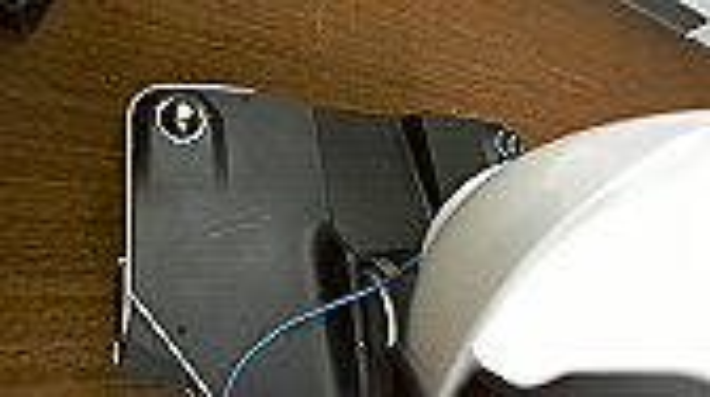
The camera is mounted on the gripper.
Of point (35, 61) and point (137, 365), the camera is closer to point (137, 365).
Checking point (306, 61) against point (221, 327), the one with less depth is point (221, 327).
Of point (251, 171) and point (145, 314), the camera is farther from point (251, 171).
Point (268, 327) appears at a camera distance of 42.0 cm.
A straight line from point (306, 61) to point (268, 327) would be 54.4 cm long.
